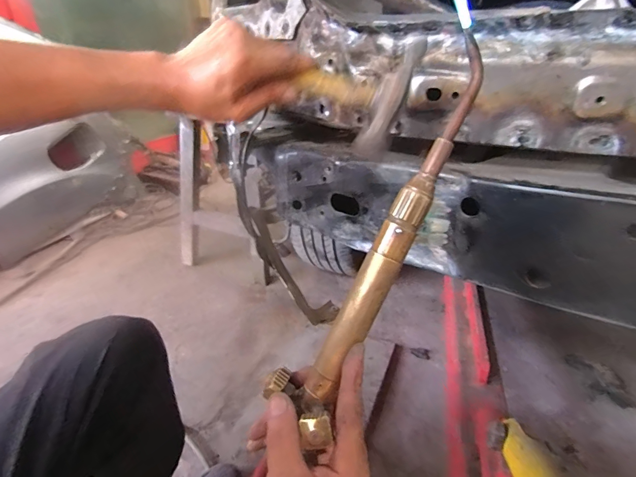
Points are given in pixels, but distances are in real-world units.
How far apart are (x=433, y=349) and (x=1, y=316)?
1349mm

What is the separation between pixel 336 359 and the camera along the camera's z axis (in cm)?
27.8

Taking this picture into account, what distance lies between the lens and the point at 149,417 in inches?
20.98

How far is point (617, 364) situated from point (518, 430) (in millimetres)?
779

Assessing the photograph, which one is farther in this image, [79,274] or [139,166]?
[139,166]

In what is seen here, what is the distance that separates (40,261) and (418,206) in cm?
157.1

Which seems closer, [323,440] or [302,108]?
[323,440]

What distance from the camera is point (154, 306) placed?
1230mm

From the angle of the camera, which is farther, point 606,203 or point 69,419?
point 69,419

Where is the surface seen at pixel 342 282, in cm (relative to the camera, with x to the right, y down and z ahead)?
(9.0, 16.2, 133.9)

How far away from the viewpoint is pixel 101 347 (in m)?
0.471

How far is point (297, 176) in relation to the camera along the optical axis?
0.465m

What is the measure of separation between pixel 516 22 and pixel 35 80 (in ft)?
1.273

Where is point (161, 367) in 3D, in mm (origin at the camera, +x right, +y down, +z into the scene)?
(-228, 188, 531)

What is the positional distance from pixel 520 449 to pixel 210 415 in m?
0.709

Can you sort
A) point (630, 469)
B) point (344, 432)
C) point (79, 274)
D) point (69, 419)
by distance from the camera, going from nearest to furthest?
point (344, 432), point (69, 419), point (630, 469), point (79, 274)

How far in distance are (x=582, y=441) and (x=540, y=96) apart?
89.1 cm

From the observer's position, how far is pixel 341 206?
432 mm

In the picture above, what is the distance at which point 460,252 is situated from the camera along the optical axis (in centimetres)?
36.7

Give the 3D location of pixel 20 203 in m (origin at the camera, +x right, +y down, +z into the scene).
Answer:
(-1.239, -0.144, 1.516)

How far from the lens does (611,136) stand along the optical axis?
28.9cm

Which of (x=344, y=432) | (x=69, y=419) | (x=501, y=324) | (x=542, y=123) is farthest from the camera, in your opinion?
(x=501, y=324)

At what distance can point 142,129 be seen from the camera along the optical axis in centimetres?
192.4
